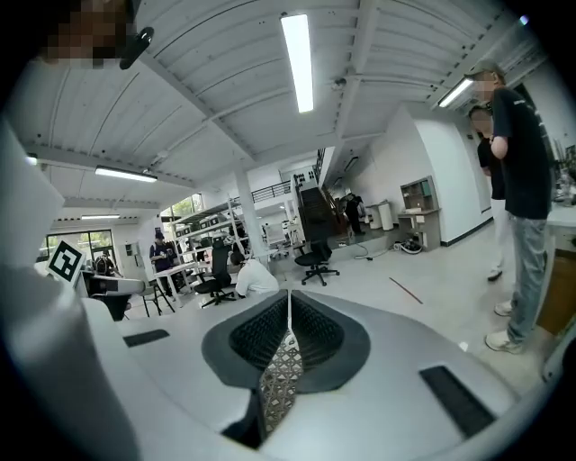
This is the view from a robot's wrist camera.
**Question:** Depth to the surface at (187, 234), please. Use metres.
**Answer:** 2.87 metres

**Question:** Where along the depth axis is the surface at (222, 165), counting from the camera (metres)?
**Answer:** 3.05 metres

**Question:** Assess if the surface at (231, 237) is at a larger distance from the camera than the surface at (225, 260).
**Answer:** yep

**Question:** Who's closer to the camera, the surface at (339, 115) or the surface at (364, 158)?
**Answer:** the surface at (339, 115)

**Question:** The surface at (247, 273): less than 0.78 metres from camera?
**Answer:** nope

